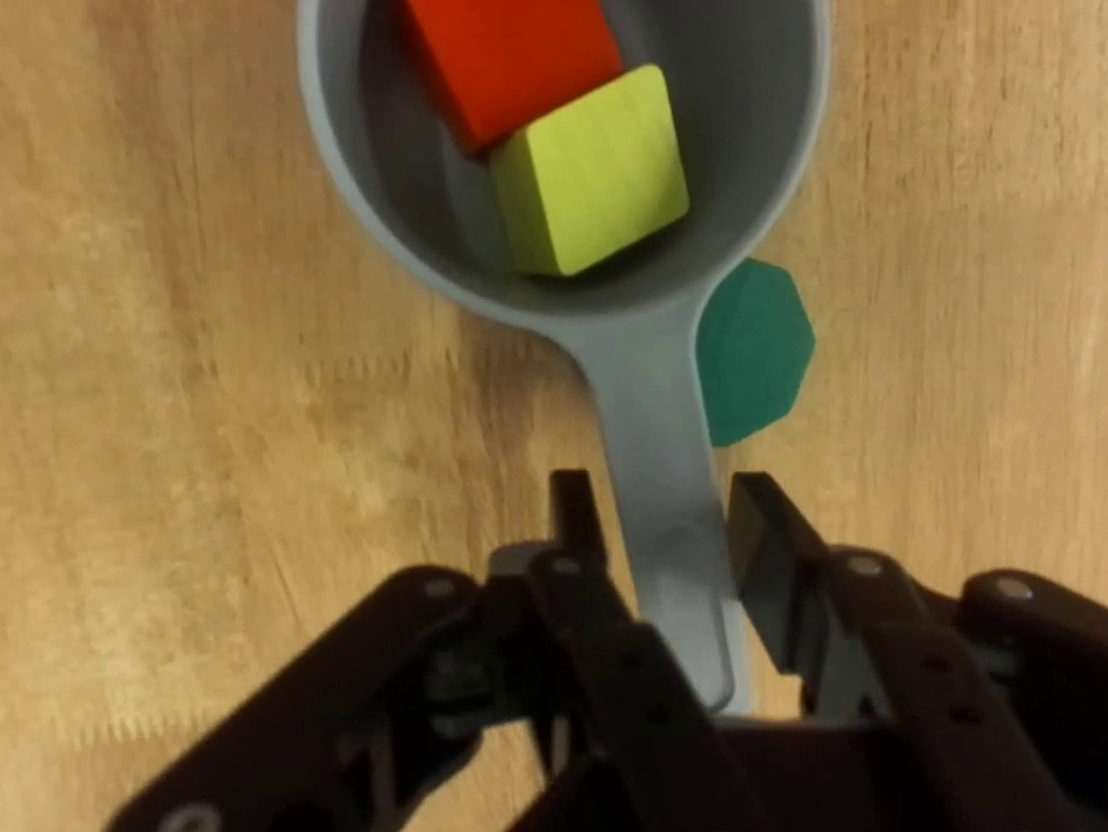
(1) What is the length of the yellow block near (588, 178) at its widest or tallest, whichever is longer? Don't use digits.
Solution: four centimetres
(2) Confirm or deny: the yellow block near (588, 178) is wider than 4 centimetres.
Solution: nope
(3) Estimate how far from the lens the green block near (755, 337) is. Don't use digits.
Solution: seventeen centimetres
